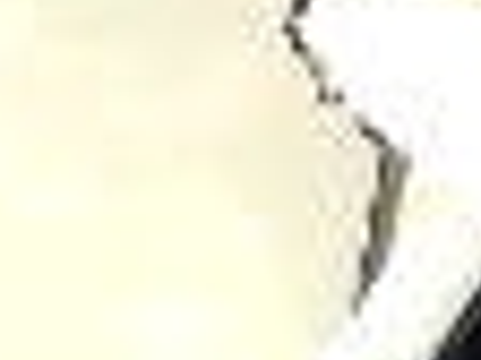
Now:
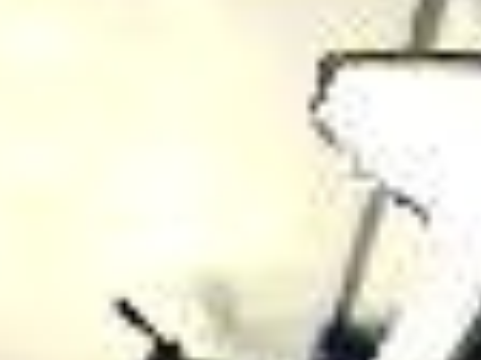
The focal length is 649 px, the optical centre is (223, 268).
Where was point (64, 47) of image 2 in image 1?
[57, 236]
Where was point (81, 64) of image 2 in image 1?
[73, 251]
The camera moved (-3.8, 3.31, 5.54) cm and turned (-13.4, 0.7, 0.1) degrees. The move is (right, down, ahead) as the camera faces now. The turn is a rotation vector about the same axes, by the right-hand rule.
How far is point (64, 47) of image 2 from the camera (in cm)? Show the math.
Match in image 1: (57, 236)
Lens distortion: too large to triangulate
Estimated depth ≈ 76.7 cm
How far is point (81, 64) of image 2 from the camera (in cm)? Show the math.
Match in image 1: (73, 251)
Lens distortion: too large to triangulate
Estimated depth ≈ 78.7 cm
